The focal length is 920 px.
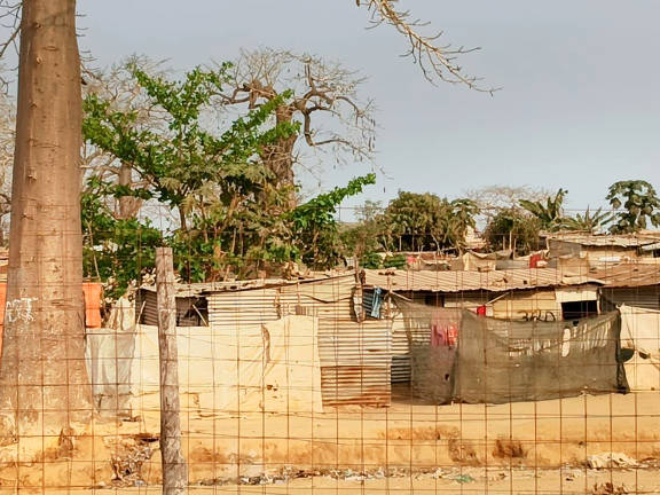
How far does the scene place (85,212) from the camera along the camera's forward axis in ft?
54.3

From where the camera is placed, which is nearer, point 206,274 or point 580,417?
point 580,417

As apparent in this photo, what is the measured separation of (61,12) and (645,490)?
22.1 ft

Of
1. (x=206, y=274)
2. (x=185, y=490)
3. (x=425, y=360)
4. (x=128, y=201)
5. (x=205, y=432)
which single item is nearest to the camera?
(x=185, y=490)

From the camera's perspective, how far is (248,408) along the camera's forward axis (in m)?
12.6

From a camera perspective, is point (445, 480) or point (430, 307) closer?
point (445, 480)

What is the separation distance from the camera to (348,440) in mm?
10388

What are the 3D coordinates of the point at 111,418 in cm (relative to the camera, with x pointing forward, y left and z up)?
(918, 216, -169)

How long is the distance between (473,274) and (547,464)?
9.22m

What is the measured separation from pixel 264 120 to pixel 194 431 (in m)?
8.77

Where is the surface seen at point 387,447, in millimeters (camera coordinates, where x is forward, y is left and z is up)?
(10278, -645, -2226)

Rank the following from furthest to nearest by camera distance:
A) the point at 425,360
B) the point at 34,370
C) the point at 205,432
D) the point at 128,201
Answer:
the point at 128,201, the point at 425,360, the point at 205,432, the point at 34,370

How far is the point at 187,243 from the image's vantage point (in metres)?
16.5

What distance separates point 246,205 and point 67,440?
962 cm

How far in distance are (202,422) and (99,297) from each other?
462cm

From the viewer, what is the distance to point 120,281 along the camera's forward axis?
635 inches

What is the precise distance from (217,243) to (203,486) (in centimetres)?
832

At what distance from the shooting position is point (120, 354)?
1199 centimetres

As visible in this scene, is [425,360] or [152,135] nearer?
[425,360]

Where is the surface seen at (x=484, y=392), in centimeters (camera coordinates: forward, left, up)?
(1414, -237, -223)

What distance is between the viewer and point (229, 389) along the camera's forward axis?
12.6 meters

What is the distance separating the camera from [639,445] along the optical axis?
10409 millimetres

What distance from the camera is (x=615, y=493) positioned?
309 inches
